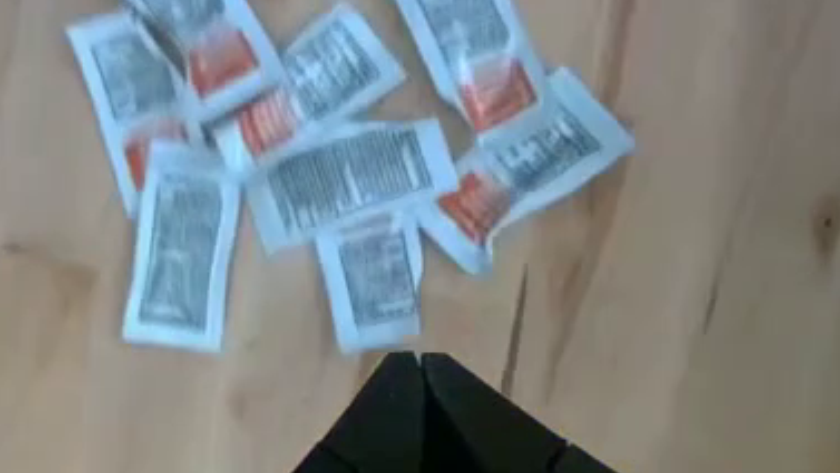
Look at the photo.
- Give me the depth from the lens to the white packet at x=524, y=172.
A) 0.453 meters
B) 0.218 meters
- B) 0.218 meters
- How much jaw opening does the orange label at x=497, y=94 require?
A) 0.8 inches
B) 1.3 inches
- A) 0.8 inches
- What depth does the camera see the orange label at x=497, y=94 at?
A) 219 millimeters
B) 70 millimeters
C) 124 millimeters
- A) 219 millimeters
